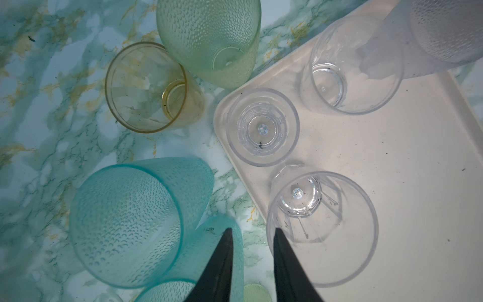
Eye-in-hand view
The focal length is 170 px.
### To push the teal tumbler near (175, 286) toward the gripper, which side of it should your hand go on, right or left, as seen from the camera?
left

### Where would you grab the tray near (408, 150), its right or left side, to pull it out toward the nearest side edge of the image?
right

### Would the part of the tray near (408, 150) be in the half of this photo touching the neighbouring image if the neighbour went on the right?
yes

